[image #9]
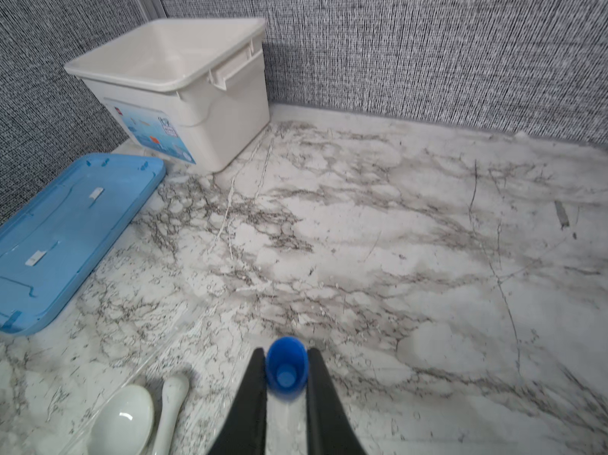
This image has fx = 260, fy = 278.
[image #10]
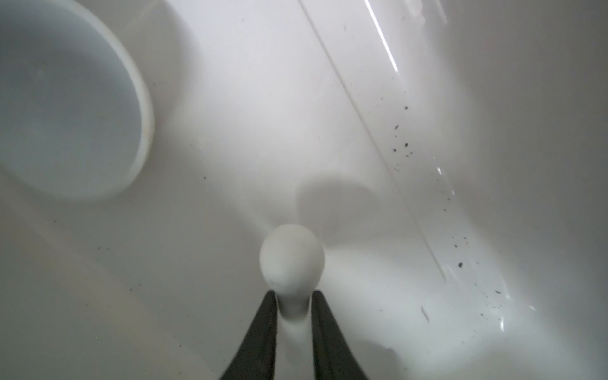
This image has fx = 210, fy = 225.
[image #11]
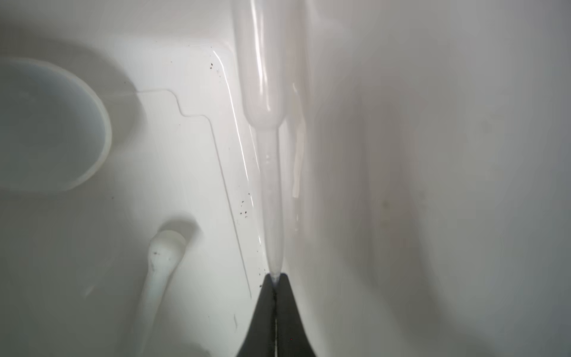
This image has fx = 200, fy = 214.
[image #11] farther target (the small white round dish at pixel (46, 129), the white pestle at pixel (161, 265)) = The white pestle
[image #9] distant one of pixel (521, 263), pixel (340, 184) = Pixel (340, 184)
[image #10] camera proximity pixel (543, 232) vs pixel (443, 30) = Pixel (443, 30)
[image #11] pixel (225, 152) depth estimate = 17 centimetres
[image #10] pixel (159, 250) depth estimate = 12 centimetres
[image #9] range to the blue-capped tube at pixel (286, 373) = 9 centimetres
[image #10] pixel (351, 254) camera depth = 12 centimetres
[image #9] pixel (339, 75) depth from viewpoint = 54 centimetres
